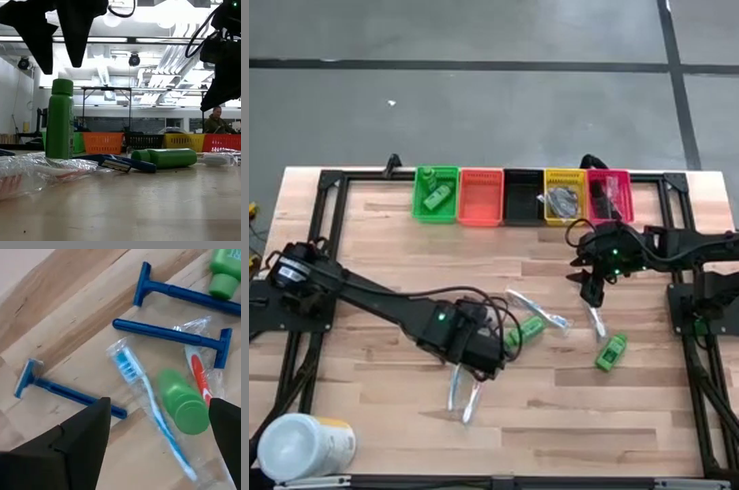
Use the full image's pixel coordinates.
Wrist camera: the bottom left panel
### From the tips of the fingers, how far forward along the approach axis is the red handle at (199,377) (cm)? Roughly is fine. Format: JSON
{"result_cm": 11}

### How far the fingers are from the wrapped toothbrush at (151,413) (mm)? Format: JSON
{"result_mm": 129}

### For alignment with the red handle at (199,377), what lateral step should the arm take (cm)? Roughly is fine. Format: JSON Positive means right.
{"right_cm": 5}

